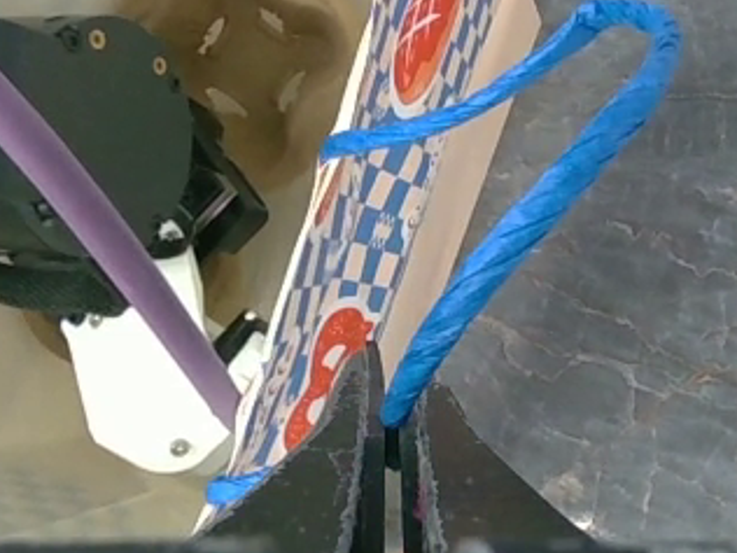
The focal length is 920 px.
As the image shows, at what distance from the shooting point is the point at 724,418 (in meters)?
0.402

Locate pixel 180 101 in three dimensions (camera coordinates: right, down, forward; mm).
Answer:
(-46, -43, 228)

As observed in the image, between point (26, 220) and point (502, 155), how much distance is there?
0.911 feet

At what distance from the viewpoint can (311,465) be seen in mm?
100

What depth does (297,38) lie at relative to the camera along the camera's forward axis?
426 millimetres

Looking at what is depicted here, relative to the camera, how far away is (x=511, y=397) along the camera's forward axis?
0.428 meters

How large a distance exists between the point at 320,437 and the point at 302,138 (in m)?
0.323

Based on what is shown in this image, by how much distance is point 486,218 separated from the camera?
0.435 metres

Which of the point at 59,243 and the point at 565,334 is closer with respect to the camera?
the point at 59,243

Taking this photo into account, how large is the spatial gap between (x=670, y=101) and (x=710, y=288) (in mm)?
88

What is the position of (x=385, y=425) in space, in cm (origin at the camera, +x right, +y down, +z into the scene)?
(0.2, 1.9, 11.9)

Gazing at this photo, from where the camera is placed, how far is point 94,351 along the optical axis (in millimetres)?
307

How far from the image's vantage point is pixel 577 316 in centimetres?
42.1

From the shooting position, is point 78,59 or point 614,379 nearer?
point 78,59

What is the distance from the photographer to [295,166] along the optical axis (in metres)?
0.421

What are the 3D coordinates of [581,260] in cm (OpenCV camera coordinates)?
(10.0, -0.8, 42.2)

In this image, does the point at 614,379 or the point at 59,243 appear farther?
the point at 614,379

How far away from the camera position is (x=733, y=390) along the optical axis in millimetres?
401

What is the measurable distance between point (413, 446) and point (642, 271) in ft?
1.091

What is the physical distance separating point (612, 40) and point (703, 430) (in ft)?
0.604

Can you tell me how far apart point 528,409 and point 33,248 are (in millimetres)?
271
